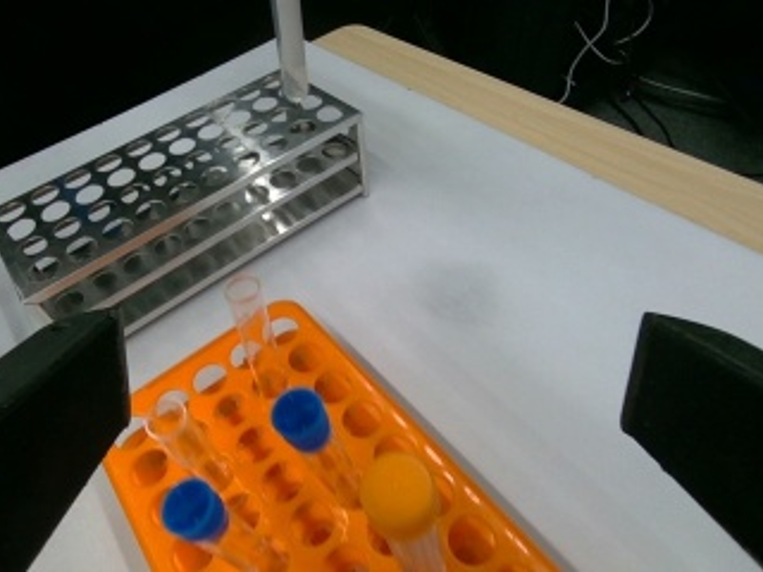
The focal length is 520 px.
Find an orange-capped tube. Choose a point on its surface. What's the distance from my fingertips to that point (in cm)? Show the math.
Where the fingertips would meet: at (362, 316), depth ≈ 11.2 cm
Orange-capped tube: at (396, 482), depth ≈ 13.7 cm
Forward = object depth - fingertip depth = 13.7 - 11.2 = 2.5 cm
Right of the fingertips ≈ 1.1 cm
Down from the fingertips ≈ 4.6 cm
Total distance = √(forward² + right² + down²) = √(2.5² + 1.1² + 4.6²) = 5.3 cm
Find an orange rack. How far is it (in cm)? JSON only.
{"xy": [277, 496], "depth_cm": 22.4}
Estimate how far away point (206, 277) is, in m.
0.359
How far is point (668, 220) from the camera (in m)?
0.356
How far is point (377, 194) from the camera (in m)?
0.412
